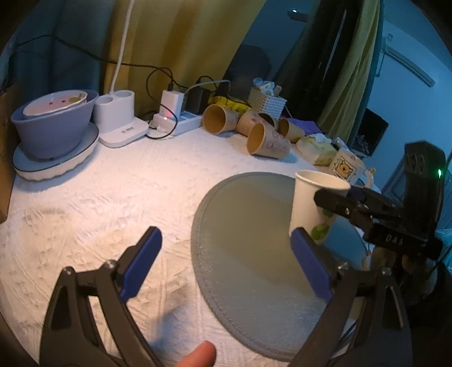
To grasp the cup seen at (264, 142), the gripper must open about 65 millimeters.
The real-world distance between the cup seen at (264, 142) and the white lattice basket seen at (264, 103) is approximately 228 millimeters.
